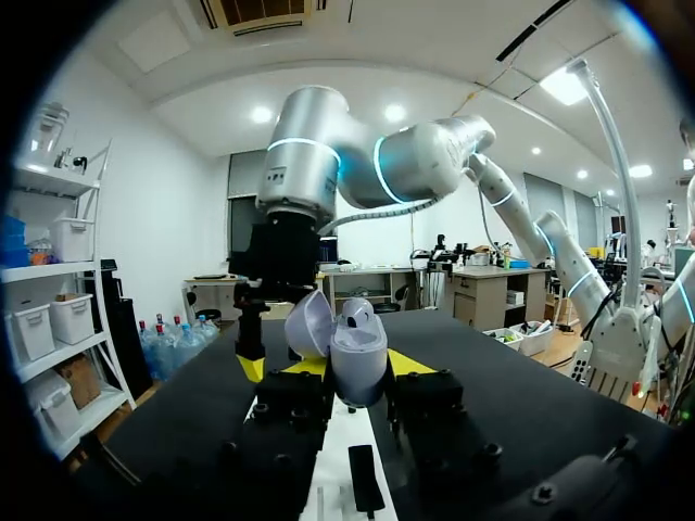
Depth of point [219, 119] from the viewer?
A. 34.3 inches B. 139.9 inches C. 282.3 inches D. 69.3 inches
D
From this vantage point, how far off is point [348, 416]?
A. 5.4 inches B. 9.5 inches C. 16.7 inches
B
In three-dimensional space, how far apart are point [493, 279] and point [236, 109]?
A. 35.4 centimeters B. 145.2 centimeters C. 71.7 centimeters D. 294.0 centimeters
D
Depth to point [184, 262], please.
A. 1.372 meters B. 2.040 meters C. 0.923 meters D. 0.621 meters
B
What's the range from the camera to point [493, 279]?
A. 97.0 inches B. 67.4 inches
B
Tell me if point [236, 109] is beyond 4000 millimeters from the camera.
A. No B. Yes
A
